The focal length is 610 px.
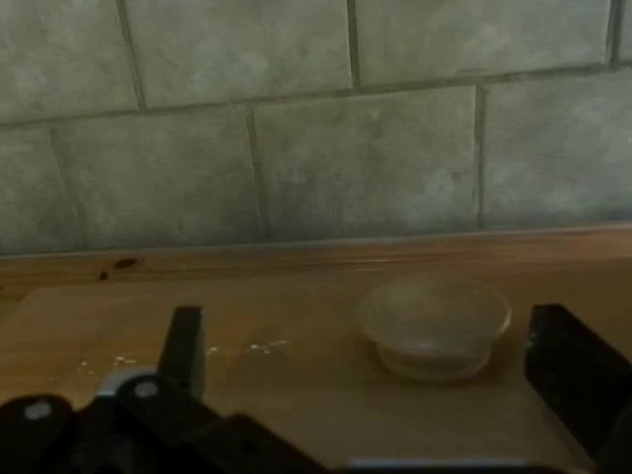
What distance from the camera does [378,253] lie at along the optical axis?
0.787 m

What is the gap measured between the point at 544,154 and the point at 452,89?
0.469 ft

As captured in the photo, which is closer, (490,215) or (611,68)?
(611,68)

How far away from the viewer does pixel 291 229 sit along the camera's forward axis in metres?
0.875

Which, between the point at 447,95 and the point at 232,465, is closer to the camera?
the point at 232,465

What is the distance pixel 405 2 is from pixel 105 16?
15.11 inches

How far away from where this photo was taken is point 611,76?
0.748 meters

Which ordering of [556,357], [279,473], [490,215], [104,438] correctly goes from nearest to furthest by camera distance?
1. [279,473]
2. [104,438]
3. [556,357]
4. [490,215]

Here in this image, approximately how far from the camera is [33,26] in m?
0.796

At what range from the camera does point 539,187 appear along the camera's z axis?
2.666 ft

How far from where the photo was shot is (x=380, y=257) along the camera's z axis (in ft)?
2.571

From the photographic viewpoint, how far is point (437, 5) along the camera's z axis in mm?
734

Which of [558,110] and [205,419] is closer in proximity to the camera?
[205,419]

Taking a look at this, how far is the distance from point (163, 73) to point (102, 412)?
29.70 inches

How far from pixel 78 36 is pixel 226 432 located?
82.2cm

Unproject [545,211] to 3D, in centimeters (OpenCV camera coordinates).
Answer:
(29.6, -3.2, 82.4)

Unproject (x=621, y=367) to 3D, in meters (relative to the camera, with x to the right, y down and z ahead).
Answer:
(0.063, 0.027, 0.133)

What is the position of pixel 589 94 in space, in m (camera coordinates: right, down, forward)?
(0.321, -0.169, 0.758)

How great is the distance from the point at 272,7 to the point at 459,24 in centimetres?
22.6

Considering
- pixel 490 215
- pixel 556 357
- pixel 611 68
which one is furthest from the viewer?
pixel 490 215

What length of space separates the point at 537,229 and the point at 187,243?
48.2cm

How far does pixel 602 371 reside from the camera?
13.3 centimetres

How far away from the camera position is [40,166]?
878 millimetres
